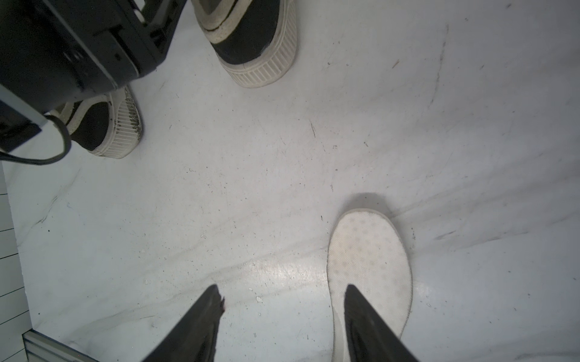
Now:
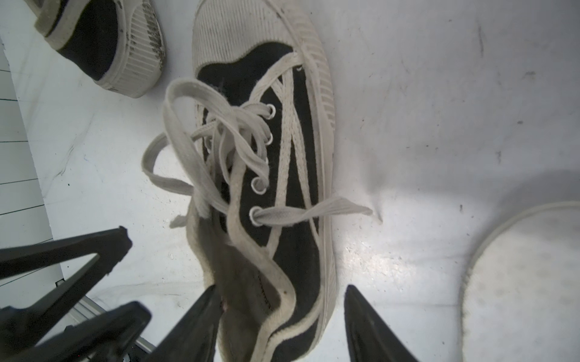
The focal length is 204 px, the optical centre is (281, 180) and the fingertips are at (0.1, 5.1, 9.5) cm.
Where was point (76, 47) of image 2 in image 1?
[79, 132]
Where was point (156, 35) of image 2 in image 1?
[135, 117]
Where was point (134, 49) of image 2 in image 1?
[119, 129]
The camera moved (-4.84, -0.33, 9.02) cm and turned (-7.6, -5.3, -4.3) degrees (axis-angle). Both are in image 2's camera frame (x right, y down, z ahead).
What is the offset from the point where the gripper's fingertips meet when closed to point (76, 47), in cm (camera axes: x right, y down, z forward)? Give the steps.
Match in image 1: (79, 132)
Lens distortion: small
With the camera's turn undone = (79, 132) rotated by (7.6, 5.3, 4.3) degrees = (111, 94)
Parallax in y = 94 − 47 = 47 px
Pixels from centre = 94 − 180 = -86 px
Depth = (focal length × move down − pixels from centre × move ahead) / parallax = (204 × (-0.33) − (-86) × 9.02) / 47 = (-67.32 − (-775.72)) / 47 = 708.4 / 47 = 15.1 cm
Right of the camera ≈ -15.3 cm
Down from the camera ≈ -9.3 cm
From the fingertips = (right, down, depth) − fingertips = (-15.3, -9.3, 15.1) − (0.1, 5.1, 9.5) = (-15.4, -14.4, 5.6) cm
Between the fingers? no
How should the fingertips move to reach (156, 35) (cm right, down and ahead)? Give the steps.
Match in image 1: (135, 117)
Lens distortion: small
With the camera's turn undone = (135, 117) rotated by (7.6, 5.3, 4.3) degrees = (161, 80)
Parallax in y = 80 − 35 = 45 px
Pixels from centre = 80 − 180 = -100 px
Depth = (focal length × move down − pixels from centre × move ahead) / parallax = (204 × (-0.33) − (-100) × 9.02) / 45 = (-67.32 − (-902)) / 45 = 834.68 / 45 = 18.5 cm
Right of the camera ≈ -11.4 cm
Down from the camera ≈ -12.3 cm
From the fingertips = (right, down, depth) − fingertips = (-11.4, -12.3, 18.5) − (0.1, 5.1, 9.5) = (-11.5, -17.4, 9.0) cm
Between the fingers? no
